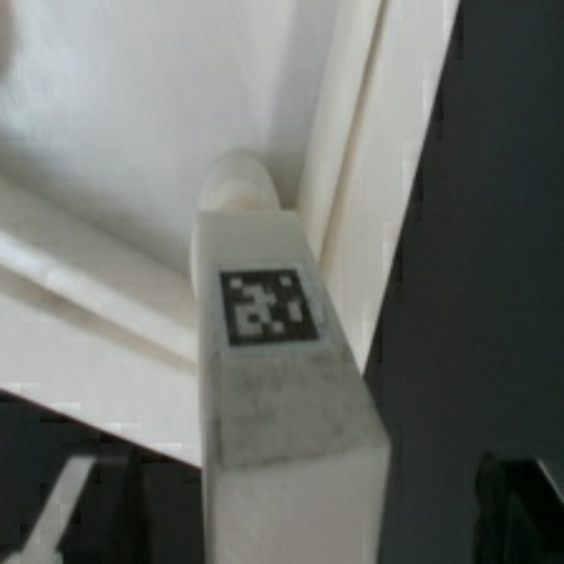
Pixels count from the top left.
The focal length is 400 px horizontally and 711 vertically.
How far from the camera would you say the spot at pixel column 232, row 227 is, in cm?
around 10.9 cm
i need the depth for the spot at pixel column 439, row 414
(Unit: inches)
around 7.3 in
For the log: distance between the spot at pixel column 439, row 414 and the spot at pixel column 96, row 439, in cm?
around 15.0 cm
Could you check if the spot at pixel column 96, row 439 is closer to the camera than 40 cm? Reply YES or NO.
YES
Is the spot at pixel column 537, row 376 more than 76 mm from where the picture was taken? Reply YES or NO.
YES
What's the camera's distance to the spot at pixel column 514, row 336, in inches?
around 7.1 in
